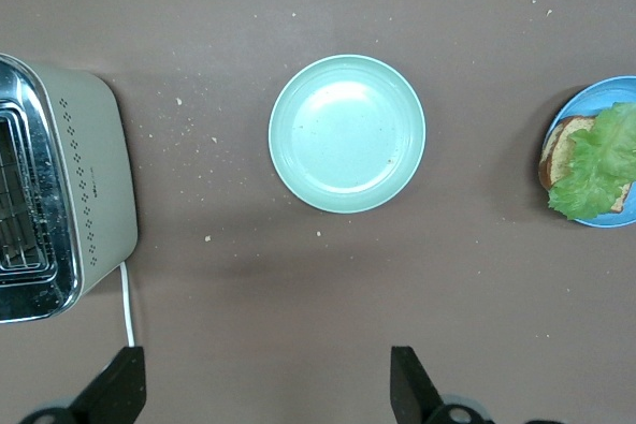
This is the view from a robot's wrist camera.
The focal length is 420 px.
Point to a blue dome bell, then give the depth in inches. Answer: I don't see any blue dome bell in this image.
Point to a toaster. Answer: (x=77, y=183)
